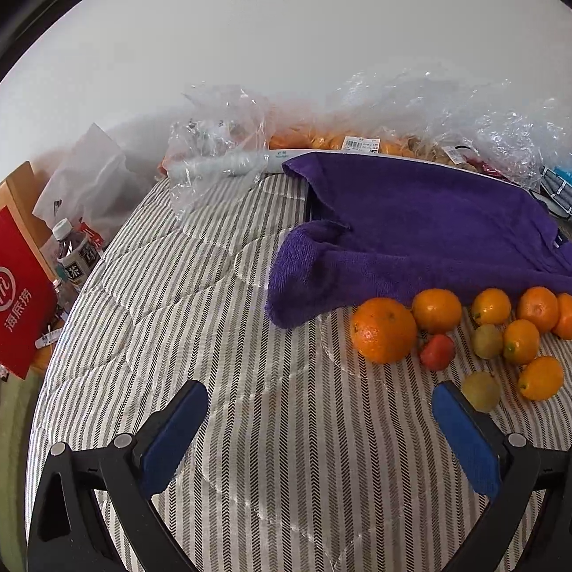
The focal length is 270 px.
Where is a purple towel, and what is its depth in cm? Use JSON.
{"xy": [413, 229], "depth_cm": 25.3}
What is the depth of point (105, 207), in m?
0.338
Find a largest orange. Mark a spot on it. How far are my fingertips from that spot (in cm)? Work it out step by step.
Where the fingertips would meet: pixel (320, 375), depth: about 13.1 cm
Largest orange: pixel (385, 330), depth: about 14.9 cm
Ahead = object depth - fingertip depth = 14.9 - 13.1 = 1.8 cm
Right of the fingertips: about 3.6 cm
Down from the fingertips: about -2.1 cm
Distance = sqrt(ahead^2 + right^2 + down^2) = sqrt(1.8^2 + 3.6^2 + (-2.1)^2) = 4.5 cm
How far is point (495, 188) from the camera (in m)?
0.306
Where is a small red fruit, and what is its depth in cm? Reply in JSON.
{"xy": [438, 351], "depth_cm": 15.2}
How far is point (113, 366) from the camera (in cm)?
15.2
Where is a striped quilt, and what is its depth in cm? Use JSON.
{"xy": [281, 440], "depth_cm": 13.3}
